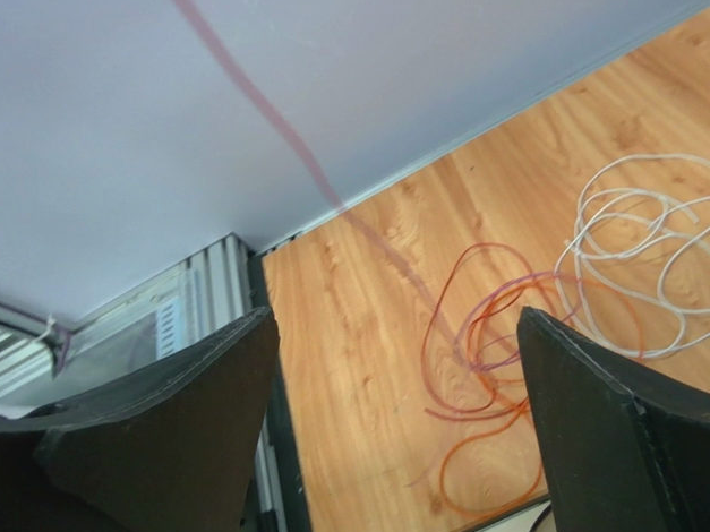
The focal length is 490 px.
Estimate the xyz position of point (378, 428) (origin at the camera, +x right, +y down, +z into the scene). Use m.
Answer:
(0.023, 0.151, 0.452)

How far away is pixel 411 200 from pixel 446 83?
146 mm

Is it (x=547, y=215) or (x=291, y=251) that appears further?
(x=291, y=251)

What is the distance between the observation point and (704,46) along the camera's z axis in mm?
478

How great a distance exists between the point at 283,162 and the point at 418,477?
39.1cm

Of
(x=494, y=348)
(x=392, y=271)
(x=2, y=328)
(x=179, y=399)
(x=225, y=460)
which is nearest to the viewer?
(x=179, y=399)

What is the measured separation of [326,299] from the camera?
553 millimetres

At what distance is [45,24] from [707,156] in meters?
0.604

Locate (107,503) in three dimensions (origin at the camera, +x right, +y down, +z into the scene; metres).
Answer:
(-0.033, 0.032, 0.068)

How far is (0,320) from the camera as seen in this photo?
2.189ft

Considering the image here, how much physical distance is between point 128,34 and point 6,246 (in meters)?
0.314

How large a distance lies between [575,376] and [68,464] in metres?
0.086

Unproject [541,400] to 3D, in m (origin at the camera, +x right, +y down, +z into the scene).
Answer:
(0.047, 0.034, 0.119)

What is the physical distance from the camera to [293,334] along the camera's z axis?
0.551m

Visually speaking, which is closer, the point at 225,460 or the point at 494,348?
the point at 225,460

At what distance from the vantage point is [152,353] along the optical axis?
2.091ft

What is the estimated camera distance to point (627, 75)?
0.506 metres

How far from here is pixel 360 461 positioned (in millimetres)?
445

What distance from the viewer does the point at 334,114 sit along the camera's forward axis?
570 mm

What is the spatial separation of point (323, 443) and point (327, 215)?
0.307m

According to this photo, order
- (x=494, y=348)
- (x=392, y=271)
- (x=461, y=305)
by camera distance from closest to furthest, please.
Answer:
(x=494, y=348), (x=461, y=305), (x=392, y=271)

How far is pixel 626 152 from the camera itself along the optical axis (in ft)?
1.519

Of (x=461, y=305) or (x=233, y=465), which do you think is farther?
(x=461, y=305)
